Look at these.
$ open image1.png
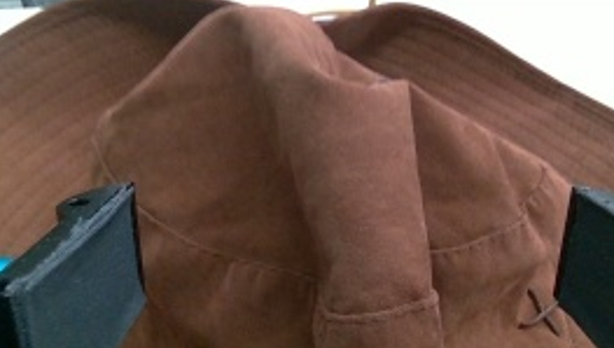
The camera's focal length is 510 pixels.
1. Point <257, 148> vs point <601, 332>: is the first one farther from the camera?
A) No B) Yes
B
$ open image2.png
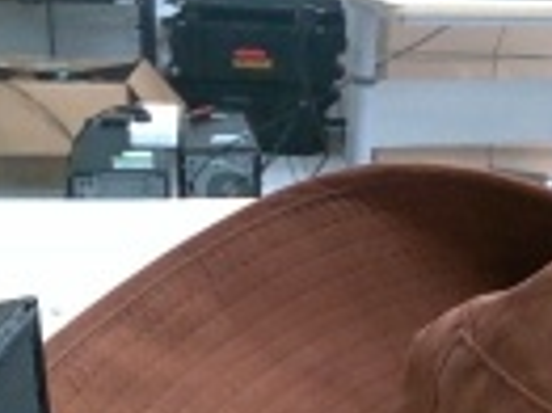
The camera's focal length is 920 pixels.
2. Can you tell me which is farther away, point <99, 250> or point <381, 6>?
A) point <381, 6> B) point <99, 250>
A
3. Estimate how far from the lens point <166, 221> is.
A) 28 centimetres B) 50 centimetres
B
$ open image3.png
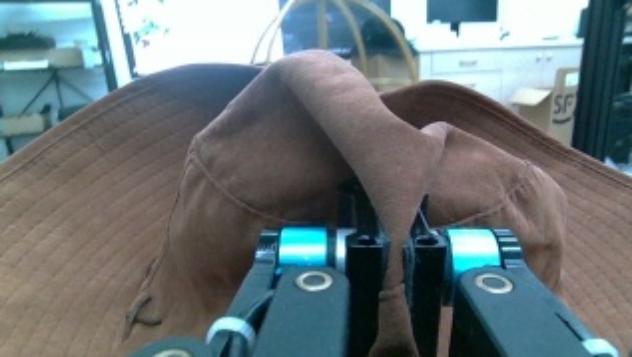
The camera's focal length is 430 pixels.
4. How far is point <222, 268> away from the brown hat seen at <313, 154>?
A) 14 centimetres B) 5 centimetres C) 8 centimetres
B
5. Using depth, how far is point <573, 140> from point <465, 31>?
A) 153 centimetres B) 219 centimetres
B
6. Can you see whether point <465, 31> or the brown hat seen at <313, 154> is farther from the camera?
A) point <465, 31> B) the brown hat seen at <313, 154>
A
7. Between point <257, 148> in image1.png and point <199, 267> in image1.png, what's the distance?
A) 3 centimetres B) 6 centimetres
A
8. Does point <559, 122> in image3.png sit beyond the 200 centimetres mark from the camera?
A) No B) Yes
B
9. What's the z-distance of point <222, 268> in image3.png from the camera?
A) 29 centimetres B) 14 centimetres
B
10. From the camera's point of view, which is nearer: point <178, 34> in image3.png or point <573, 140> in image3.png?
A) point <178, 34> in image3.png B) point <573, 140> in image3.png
B
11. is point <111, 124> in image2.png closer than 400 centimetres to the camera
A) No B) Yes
B
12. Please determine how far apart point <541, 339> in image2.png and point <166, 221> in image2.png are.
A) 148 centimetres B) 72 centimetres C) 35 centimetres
C
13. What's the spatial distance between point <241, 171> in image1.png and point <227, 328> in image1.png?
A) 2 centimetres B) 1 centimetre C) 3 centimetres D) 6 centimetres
C
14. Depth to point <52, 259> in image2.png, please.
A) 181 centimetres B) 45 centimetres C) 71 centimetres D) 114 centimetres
B
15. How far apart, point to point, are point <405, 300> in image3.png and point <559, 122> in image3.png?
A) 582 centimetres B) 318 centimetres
B
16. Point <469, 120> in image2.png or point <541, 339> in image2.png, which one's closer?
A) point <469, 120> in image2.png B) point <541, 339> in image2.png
B
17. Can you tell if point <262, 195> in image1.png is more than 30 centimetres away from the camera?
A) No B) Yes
A
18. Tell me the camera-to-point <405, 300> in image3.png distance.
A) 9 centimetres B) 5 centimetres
A
